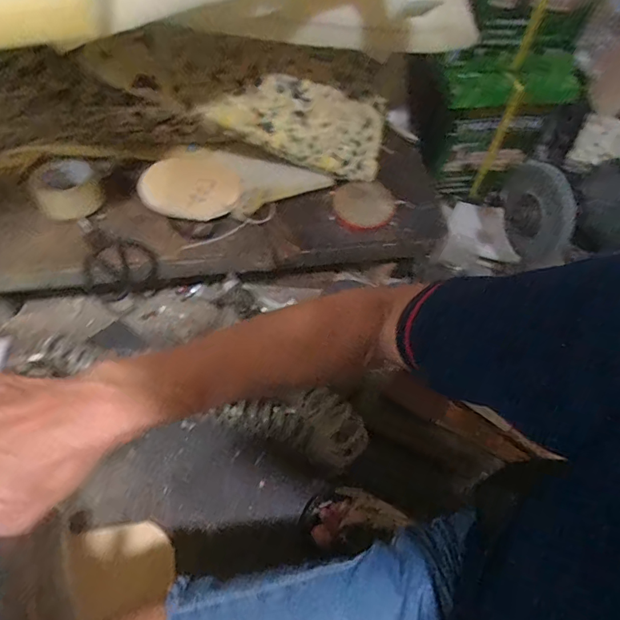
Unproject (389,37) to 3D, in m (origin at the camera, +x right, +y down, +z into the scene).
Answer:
(0.113, -0.387, 0.646)

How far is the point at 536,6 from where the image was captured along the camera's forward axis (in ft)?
2.504

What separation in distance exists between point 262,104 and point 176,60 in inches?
5.34

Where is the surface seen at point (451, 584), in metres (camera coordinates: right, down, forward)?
(0.129, 0.249, 0.413)

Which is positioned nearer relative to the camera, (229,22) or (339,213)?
(229,22)

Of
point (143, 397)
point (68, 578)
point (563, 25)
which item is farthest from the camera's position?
point (563, 25)

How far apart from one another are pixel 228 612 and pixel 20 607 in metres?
0.334

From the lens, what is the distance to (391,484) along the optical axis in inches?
36.59

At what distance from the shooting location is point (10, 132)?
0.725 m

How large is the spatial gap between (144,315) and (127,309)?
3.4 centimetres

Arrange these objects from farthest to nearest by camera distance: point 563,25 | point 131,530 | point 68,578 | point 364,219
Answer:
point 563,25 → point 364,219 → point 131,530 → point 68,578

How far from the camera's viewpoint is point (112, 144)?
30.34 inches

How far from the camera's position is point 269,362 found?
1.064 feet

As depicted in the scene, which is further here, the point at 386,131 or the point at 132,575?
the point at 386,131

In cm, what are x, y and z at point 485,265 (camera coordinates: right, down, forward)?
(36.5, -9.3, 94.7)

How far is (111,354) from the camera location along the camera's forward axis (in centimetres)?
79.8

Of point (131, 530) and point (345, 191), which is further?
point (345, 191)

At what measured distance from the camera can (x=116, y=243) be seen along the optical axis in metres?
0.708

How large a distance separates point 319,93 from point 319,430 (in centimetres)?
54.6

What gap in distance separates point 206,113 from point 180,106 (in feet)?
0.129

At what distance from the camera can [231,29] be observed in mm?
617

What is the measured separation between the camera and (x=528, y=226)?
81.0 centimetres

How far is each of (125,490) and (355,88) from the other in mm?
753
